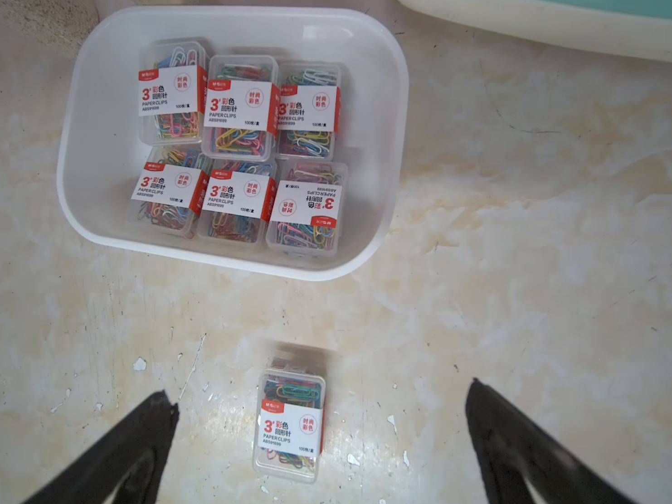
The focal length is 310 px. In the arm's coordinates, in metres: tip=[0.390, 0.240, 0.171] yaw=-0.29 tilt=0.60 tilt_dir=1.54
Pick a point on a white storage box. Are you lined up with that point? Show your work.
White storage box: at (92, 159)
Spot straight below the gripper: (357, 324)
Offset right in the picture: about -0.210 m
Offset up in the picture: about 0.123 m
Picture right, in the arm's axes = (cos(yaw), sin(yaw)) = (cos(-0.29), sin(-0.29)) = (0.958, -0.286)
Picture up, in the arm's axes = (-sin(yaw), cos(yaw)) = (0.286, 0.958)
Move = offset right * picture right + offset up * picture up = -0.210 * (0.958, -0.286) + 0.123 * (0.286, 0.958) = (-0.166, 0.178) m
Target = tip + move = (0.390, 0.240) + (-0.166, 0.178) = (0.224, 0.418) m
Length of the move = sqrt((-0.166)^2 + 0.178^2) = 0.243 m
Lined up (within 0.02 m)? 0.243 >= 0.02, so no
